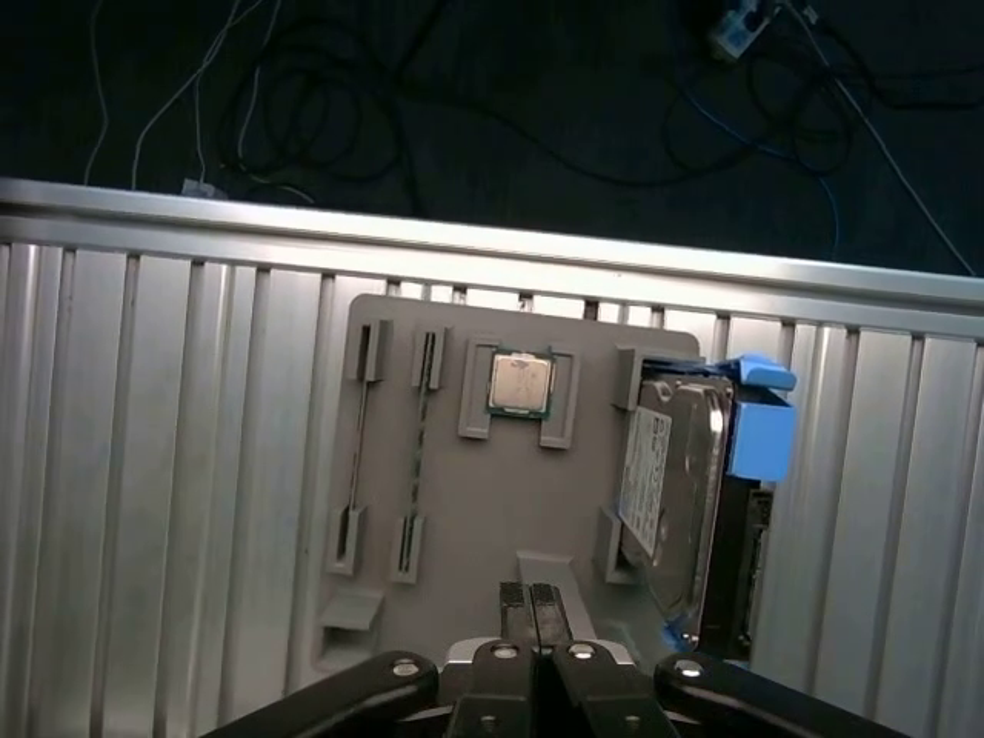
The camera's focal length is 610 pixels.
**Question:** need width of the processor chip
**Answer:** 3.4 centimetres

**Question:** Quick one: depth of the disk?
**Answer:** 24.5 centimetres

**Question:** Between the disk at (677, 477) and the grey fixture plate at (460, 506), what's the distance?
**Answer:** 15.2 centimetres

